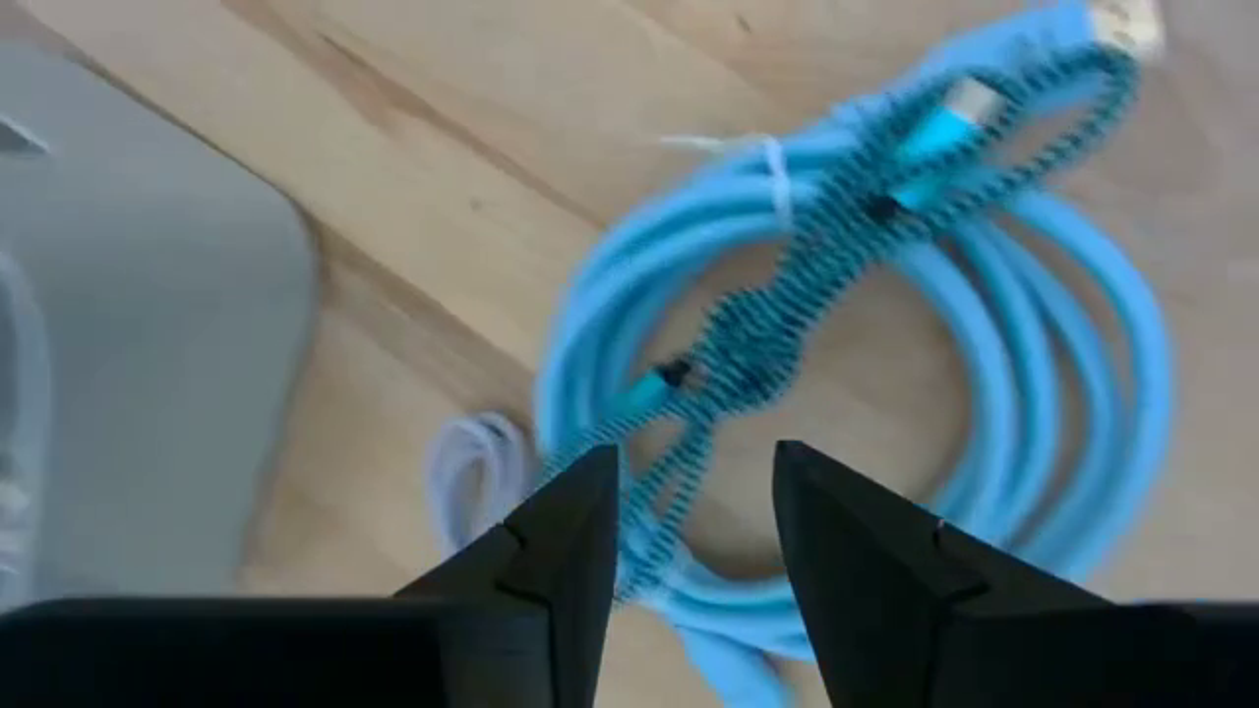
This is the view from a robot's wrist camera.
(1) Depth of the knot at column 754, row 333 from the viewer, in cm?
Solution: 12.8 cm
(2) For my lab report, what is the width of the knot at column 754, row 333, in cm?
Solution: 2.0 cm
